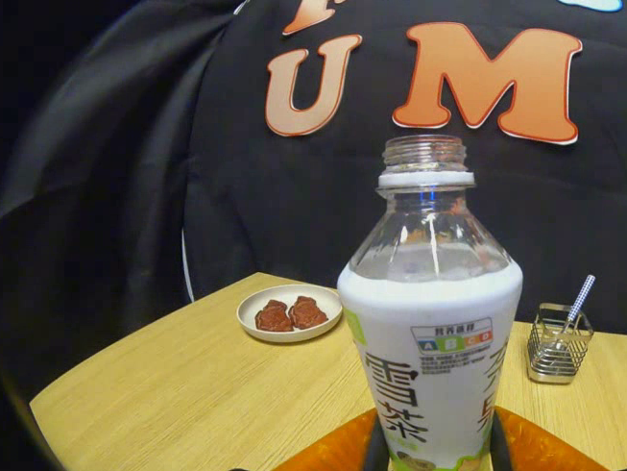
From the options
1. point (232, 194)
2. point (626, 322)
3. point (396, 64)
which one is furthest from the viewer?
point (232, 194)

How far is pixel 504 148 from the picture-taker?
46.6 cm

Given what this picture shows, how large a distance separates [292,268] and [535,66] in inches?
30.99

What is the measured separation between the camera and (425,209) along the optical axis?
3.40 inches

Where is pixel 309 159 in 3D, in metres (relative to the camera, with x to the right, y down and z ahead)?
(-0.021, -0.212, 0.762)

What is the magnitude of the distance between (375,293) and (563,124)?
55.8 cm

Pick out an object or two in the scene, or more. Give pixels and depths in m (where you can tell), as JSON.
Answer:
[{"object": "uncapped clear bottle", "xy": [434, 345]}, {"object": "wooden table", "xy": [203, 384], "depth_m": 0.381}, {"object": "wire holder", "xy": [558, 345]}, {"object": "small plate", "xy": [290, 311], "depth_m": 0.564}]

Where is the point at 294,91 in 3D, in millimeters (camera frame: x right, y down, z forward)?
(-91, -435, 774)

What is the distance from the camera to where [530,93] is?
0.42 meters

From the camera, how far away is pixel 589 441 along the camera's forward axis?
0.16m

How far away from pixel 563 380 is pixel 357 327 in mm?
394

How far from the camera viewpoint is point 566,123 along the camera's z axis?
0.39m

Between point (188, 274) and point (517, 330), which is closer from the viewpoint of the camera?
point (517, 330)

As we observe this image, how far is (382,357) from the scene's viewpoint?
82 millimetres

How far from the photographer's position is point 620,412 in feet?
0.58

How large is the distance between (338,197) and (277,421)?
543mm

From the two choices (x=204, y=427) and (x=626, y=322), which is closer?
(x=204, y=427)

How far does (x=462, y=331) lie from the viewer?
0.07 meters
